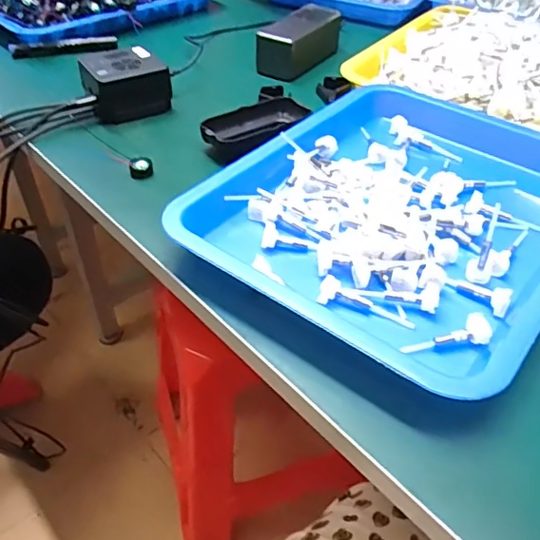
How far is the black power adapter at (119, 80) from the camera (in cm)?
59.0
